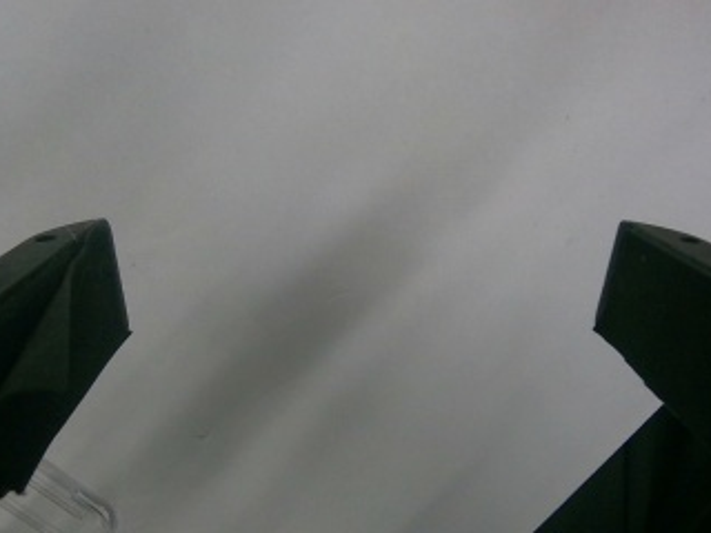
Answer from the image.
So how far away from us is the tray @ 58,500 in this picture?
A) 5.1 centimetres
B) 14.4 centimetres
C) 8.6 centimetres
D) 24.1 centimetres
B
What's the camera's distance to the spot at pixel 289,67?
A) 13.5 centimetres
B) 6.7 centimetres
A
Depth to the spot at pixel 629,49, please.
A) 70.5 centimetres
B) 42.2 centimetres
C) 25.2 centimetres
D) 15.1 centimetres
D
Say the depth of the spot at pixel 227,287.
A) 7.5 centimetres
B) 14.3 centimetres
B
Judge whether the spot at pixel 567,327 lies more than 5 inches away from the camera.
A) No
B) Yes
B
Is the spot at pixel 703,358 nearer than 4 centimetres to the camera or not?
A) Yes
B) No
B
